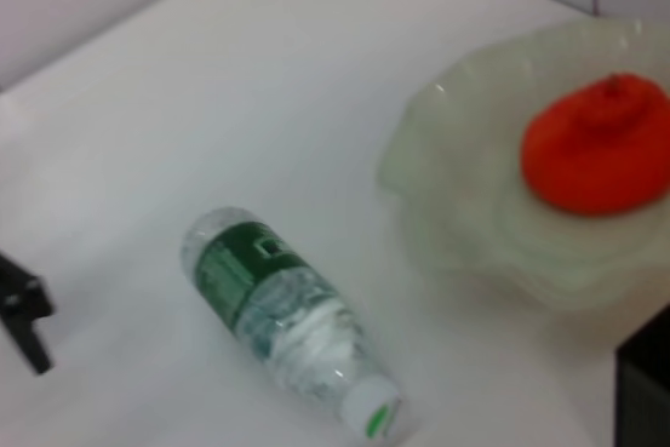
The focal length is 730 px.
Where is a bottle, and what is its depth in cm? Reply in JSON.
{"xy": [282, 317], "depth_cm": 38.7}
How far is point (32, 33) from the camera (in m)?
0.770
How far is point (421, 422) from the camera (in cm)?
38.2
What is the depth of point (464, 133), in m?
0.472
